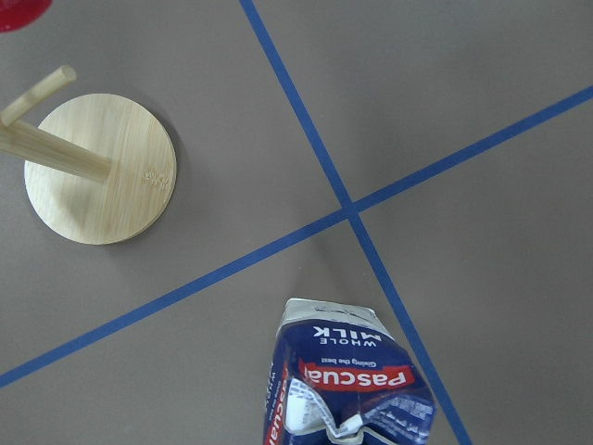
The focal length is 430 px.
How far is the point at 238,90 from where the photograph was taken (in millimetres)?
374

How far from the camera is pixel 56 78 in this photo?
0.670 ft

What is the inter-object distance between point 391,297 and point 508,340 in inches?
4.12

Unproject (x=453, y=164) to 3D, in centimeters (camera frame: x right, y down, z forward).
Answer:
(13.4, -5.2, 36.9)

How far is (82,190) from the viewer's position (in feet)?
1.185

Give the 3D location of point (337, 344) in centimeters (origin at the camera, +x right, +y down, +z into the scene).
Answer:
(2.1, 6.2, 22.4)

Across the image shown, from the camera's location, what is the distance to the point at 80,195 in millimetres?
361

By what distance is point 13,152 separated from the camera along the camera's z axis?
0.816 ft

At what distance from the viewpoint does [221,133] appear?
1.225 ft

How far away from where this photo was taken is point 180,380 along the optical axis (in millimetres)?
366

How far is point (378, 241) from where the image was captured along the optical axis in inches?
14.47

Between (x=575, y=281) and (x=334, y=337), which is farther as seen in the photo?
(x=575, y=281)

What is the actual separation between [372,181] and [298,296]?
11.7 cm

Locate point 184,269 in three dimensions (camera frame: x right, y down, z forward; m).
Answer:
(-0.096, 0.038, 0.369)

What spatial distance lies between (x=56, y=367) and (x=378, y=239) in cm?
29.7

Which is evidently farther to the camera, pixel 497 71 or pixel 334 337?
pixel 497 71

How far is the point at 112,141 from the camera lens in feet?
1.187

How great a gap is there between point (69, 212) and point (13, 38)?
6.62 inches

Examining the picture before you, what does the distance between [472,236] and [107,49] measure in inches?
13.99

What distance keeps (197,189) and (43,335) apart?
18.2 centimetres
